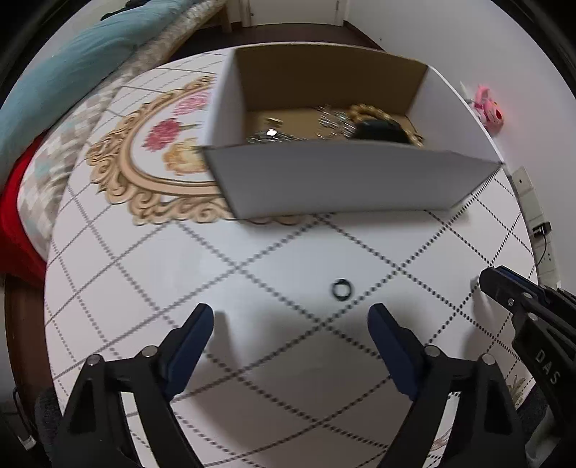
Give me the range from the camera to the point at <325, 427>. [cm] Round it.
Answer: 10 centimetres
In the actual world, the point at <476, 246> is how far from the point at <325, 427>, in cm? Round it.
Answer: 19 centimetres
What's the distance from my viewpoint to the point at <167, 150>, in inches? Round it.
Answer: 7 inches
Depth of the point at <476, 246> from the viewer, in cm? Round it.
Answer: 14 centimetres
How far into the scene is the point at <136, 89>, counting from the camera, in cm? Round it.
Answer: 22 centimetres
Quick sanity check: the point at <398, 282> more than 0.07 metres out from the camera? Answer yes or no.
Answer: Yes
